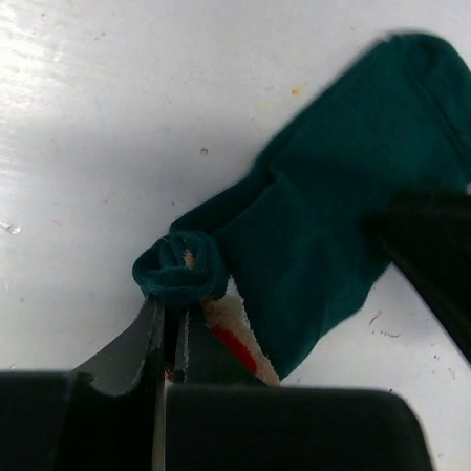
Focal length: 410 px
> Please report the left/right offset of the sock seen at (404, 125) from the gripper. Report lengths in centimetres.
right: 9.5 centimeters
